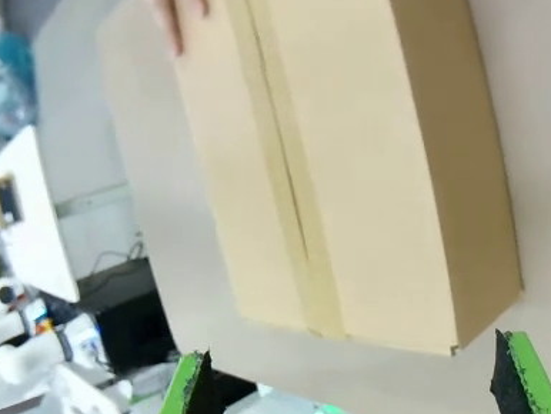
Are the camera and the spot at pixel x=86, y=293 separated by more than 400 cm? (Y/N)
N

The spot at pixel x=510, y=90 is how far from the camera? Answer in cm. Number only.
34.1

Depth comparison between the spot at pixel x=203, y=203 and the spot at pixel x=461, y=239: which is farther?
spot at pixel x=203, y=203

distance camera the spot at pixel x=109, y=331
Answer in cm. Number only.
172.1

